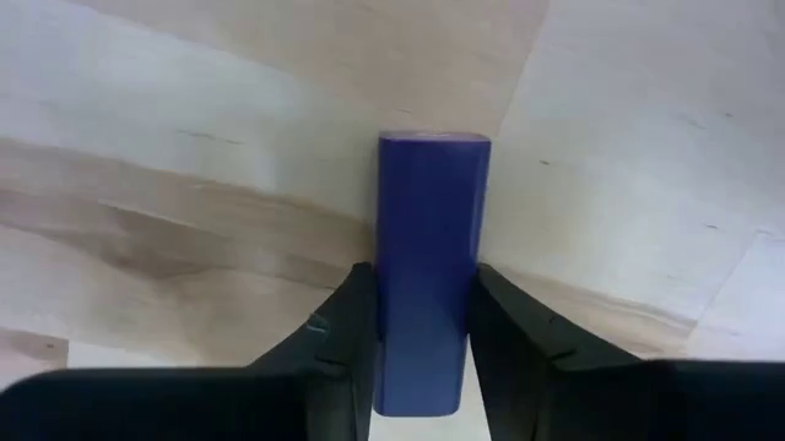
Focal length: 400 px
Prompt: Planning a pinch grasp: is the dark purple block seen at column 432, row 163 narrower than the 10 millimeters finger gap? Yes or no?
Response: no

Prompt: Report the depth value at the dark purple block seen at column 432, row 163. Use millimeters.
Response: 86

